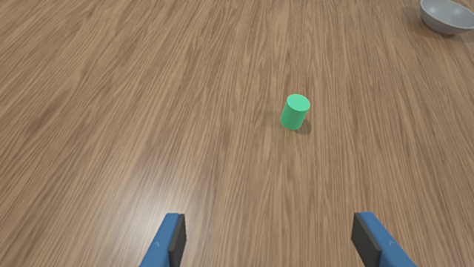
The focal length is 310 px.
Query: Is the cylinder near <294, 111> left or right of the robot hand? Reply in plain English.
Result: To bring the tool in line with the cylinder near <294, 111>, nudge it right.
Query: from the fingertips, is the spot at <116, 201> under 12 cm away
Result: no
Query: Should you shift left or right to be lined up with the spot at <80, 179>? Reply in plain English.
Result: For alignment with the spot at <80, 179>, the direction of travel is left.
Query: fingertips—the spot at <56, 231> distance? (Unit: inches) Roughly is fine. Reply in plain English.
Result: The spot at <56, 231> lies roughly 7 in from the fingertips.
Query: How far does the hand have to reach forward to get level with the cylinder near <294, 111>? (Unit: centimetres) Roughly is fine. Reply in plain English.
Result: The axial distance from the jaws to the cylinder near <294, 111> is 20 cm.
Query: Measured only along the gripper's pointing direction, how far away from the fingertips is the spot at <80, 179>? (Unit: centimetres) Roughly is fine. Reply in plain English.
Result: For the fingertips to be even with the spot at <80, 179>, the arm must advance 13 cm.
